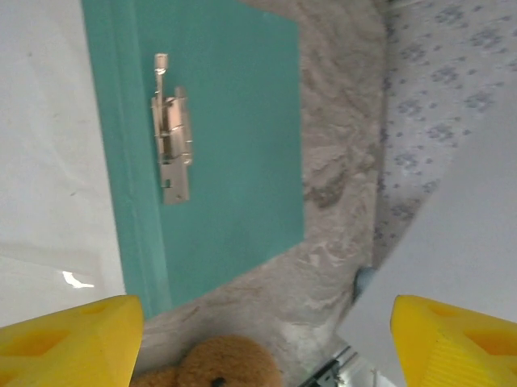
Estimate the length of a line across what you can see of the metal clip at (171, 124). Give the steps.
Physical span ~ 13.6 cm
Edges: (164, 54), (180, 202)
Span in the image = sqrt((180 - 164)**2 + (202 - 54)**2) = 149 px
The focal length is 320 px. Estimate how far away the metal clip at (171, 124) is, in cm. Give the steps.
Depth = focal length * physical span / span in the image = 320 * 13.6 / 149 = 29.2 cm
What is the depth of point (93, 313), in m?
0.078
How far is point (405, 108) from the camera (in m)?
0.691
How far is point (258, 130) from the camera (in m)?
0.386
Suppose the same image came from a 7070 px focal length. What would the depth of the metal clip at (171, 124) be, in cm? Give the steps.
Depth = focal length * physical span / span in the image = 7070 * 13.6 / 149 = 645.3 cm
